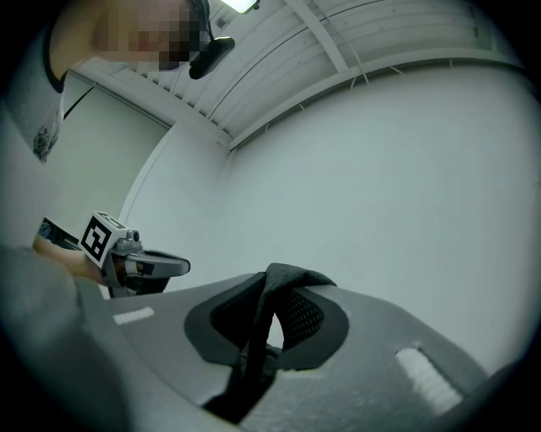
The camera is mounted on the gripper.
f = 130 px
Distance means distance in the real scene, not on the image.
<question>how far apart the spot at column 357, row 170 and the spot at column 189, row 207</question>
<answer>Approximately 1734 millimetres.</answer>
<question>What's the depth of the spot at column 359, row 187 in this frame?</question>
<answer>The spot at column 359, row 187 sits about 550 millimetres away.</answer>
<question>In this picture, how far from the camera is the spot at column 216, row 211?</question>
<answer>1501 millimetres.</answer>
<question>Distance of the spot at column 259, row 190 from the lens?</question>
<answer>Depth: 1078 millimetres.</answer>
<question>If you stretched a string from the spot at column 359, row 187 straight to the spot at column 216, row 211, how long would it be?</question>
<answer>Roughly 1463 millimetres in a straight line.</answer>
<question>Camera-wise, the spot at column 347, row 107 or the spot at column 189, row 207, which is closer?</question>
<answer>It looks like the spot at column 347, row 107 is nearer.</answer>
